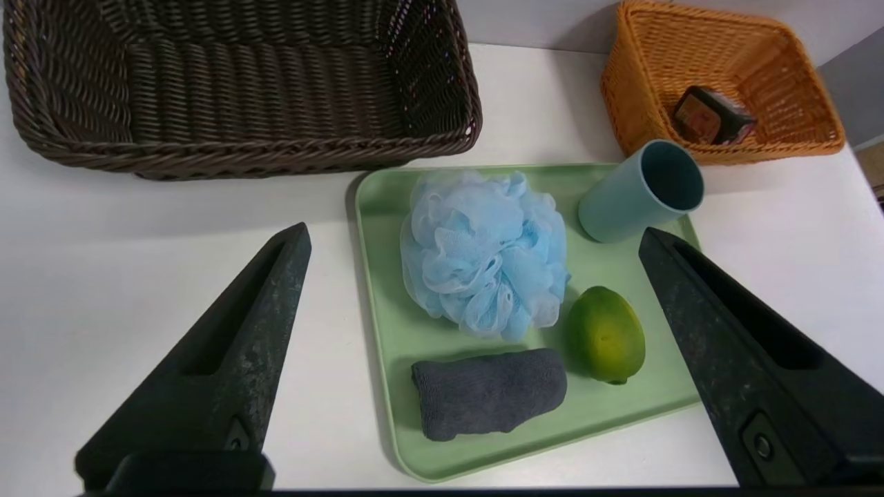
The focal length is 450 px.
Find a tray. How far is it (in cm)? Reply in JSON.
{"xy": [603, 406], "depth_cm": 41.2}
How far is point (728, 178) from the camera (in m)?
0.578
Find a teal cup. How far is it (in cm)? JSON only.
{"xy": [637, 201], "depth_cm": 38.9}
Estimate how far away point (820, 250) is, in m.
0.585
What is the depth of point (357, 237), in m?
0.397
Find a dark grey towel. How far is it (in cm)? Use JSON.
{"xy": [483, 392], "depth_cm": 33.2}
